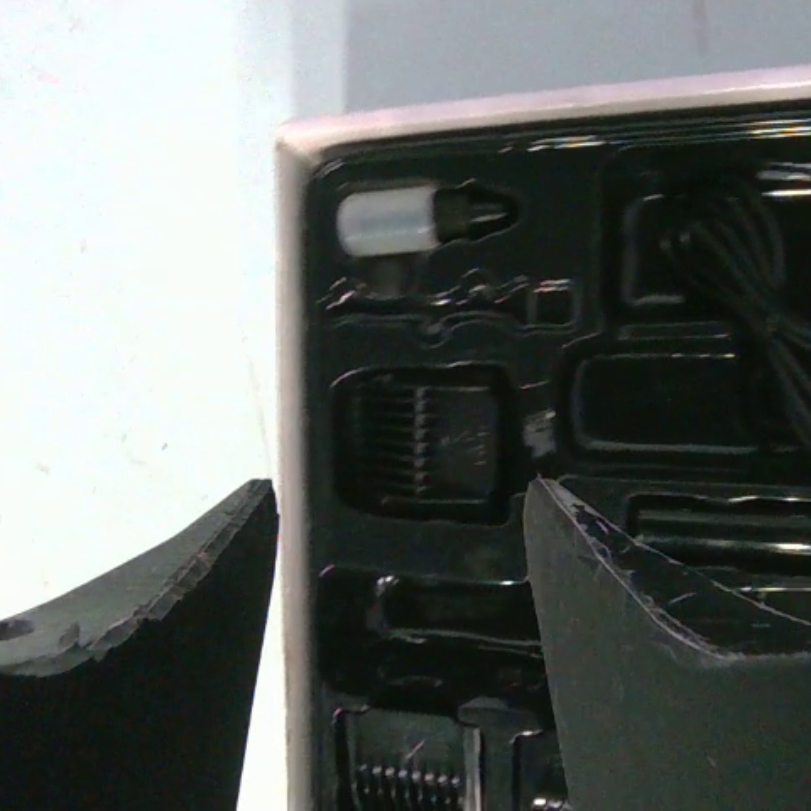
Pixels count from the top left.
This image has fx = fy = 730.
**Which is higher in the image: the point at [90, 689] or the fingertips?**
the fingertips

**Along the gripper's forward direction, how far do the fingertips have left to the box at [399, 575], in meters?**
0.030

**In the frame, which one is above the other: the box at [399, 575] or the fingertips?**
the fingertips

